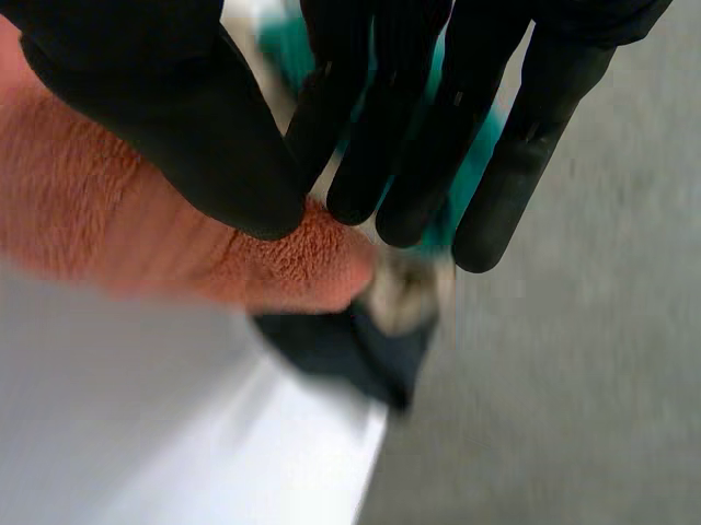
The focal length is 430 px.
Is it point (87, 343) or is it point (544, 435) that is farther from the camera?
point (544, 435)

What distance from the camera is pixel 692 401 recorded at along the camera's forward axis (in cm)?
65.6

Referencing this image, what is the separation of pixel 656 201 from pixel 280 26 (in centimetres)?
55.3

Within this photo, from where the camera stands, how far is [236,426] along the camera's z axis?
0.746 ft

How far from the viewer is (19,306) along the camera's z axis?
173 mm

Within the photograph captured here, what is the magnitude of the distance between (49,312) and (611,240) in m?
0.65

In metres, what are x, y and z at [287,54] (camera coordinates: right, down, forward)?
(-0.034, -0.119, 0.249)

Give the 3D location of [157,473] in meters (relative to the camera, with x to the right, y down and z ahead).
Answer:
(-0.082, 0.093, 0.186)

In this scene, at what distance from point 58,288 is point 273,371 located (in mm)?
126

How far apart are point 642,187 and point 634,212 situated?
0.04 m

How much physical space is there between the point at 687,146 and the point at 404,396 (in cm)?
52.3

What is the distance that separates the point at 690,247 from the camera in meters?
0.57

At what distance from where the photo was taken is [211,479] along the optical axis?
0.667 feet

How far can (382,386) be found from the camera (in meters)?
0.26

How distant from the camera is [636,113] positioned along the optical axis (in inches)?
21.03

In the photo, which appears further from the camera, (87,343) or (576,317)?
(576,317)

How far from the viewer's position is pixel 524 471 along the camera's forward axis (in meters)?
0.81

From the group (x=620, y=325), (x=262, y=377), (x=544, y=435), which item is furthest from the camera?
(x=544, y=435)

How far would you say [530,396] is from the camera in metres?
0.74

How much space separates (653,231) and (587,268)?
95 mm

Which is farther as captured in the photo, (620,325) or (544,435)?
(544,435)

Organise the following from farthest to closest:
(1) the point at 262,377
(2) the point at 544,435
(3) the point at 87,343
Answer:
(2) the point at 544,435 > (1) the point at 262,377 > (3) the point at 87,343

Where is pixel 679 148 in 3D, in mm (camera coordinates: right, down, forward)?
(416, -139, 534)
